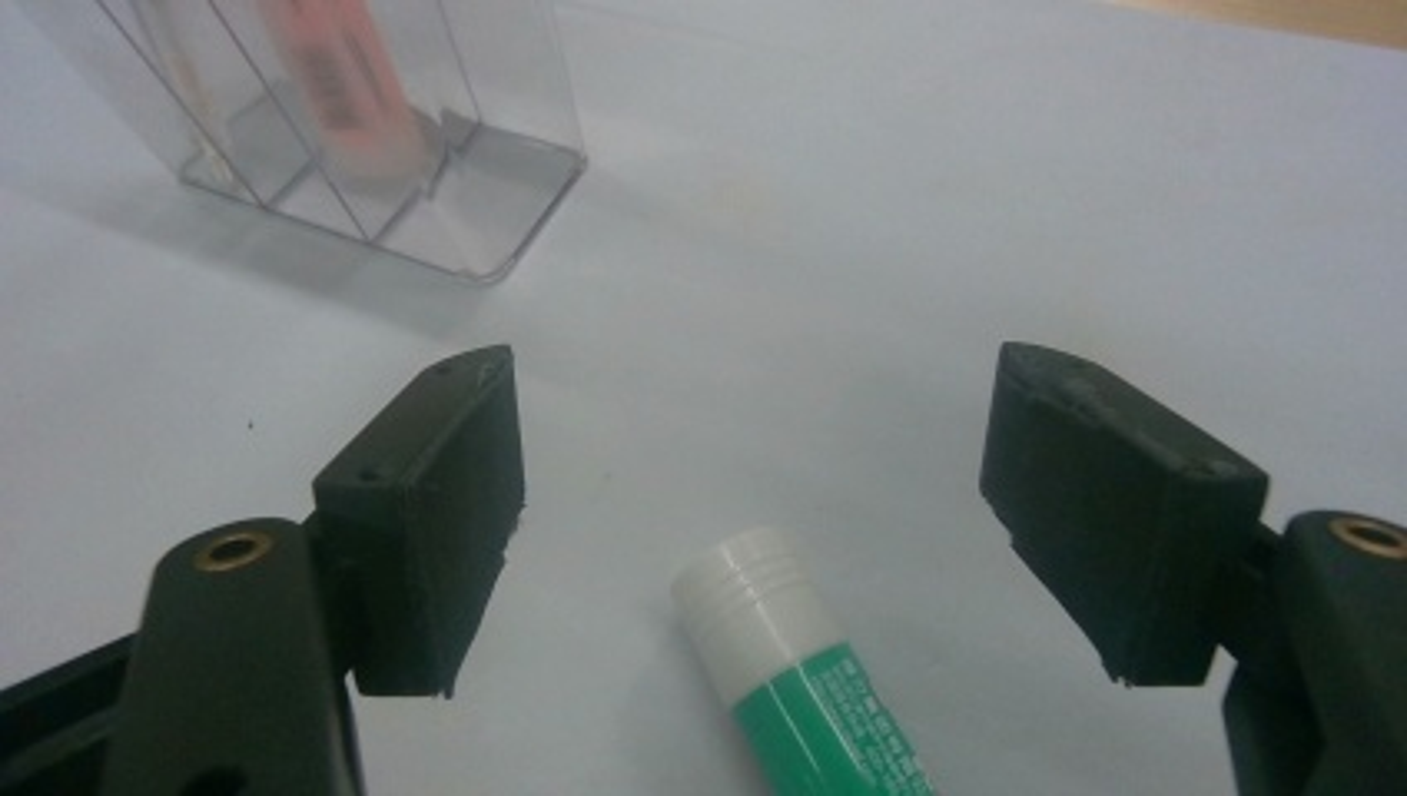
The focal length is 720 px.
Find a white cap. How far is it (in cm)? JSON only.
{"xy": [754, 601], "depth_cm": 13.2}
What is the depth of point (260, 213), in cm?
22.4
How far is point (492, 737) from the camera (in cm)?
14.6
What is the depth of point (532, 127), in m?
0.194
